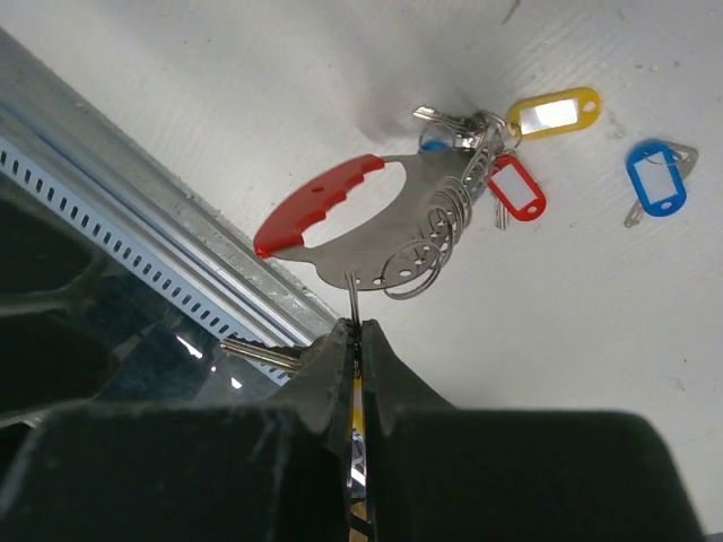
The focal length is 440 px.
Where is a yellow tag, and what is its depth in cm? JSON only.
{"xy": [571, 110], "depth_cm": 23.8}
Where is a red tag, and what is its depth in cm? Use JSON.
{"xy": [513, 185], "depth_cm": 27.0}
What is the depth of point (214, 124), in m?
0.296
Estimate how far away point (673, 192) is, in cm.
24.7
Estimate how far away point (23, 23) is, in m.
0.288
